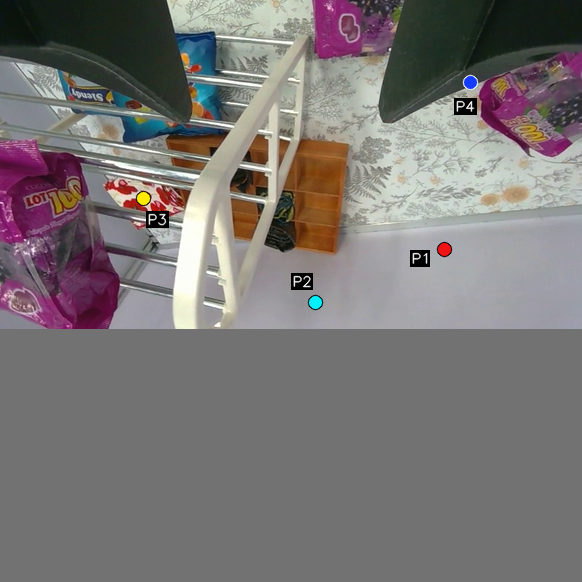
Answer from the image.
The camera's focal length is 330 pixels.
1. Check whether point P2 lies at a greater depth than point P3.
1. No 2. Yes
1. No
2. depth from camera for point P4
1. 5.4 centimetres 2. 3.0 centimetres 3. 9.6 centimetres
3. 9.6 centimetres
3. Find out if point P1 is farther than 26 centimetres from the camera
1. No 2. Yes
2. Yes
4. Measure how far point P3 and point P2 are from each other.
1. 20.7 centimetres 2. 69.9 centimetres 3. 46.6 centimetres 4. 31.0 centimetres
3. 46.6 centimetres
